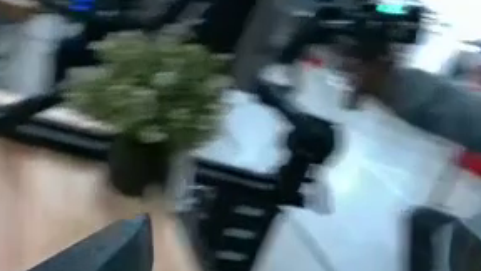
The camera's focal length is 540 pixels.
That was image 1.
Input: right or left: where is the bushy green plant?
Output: Left
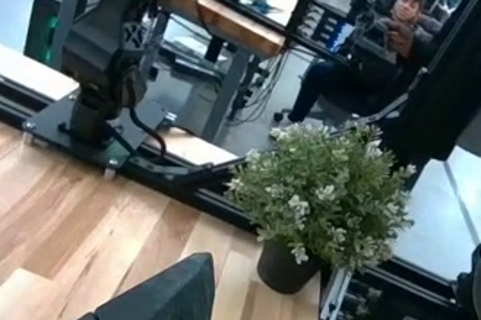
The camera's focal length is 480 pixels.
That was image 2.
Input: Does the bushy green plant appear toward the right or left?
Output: Right
